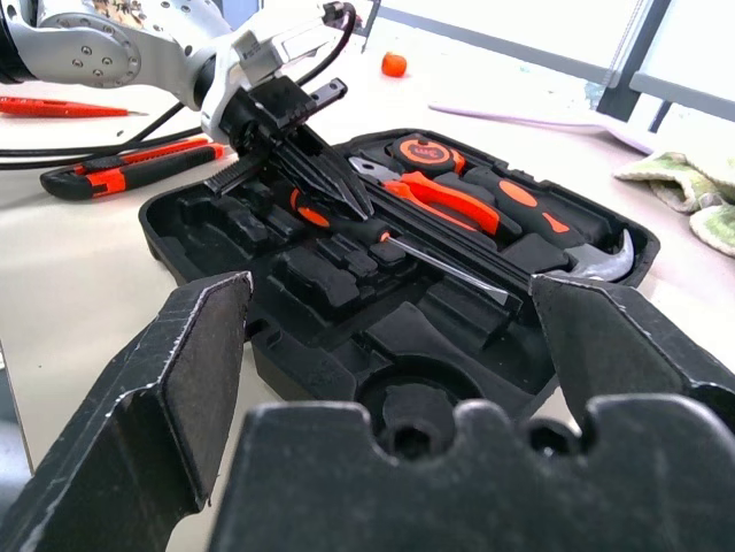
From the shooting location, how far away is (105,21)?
0.27 meters

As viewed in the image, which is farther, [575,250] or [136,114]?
[136,114]

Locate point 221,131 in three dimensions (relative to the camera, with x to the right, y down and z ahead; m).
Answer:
(-0.093, -0.094, 0.298)

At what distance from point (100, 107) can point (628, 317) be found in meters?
0.53

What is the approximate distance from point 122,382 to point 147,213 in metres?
0.24

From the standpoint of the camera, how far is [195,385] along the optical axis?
66 millimetres

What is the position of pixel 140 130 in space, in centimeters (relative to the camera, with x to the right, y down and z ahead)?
(-21.4, -13.9, 43.6)

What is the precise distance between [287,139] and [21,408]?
20.5cm

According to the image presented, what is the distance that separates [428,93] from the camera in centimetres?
67.7

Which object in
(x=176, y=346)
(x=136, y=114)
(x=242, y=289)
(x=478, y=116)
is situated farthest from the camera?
(x=478, y=116)

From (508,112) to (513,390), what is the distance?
0.55m

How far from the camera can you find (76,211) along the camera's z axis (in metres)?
0.31

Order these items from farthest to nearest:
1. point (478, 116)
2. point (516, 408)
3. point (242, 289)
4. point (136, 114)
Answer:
point (478, 116)
point (136, 114)
point (516, 408)
point (242, 289)

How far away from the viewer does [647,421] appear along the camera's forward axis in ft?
0.17

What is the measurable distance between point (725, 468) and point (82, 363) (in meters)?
0.24

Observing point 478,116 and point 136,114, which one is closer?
point 136,114

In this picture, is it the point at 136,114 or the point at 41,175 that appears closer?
the point at 41,175

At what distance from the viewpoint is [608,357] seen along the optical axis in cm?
7.3

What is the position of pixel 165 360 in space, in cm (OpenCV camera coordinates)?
(-2.7, 1.2, 6.1)

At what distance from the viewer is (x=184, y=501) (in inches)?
2.63

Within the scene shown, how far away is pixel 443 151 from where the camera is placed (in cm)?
42.0

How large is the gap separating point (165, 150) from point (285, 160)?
137mm

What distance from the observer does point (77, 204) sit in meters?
0.32
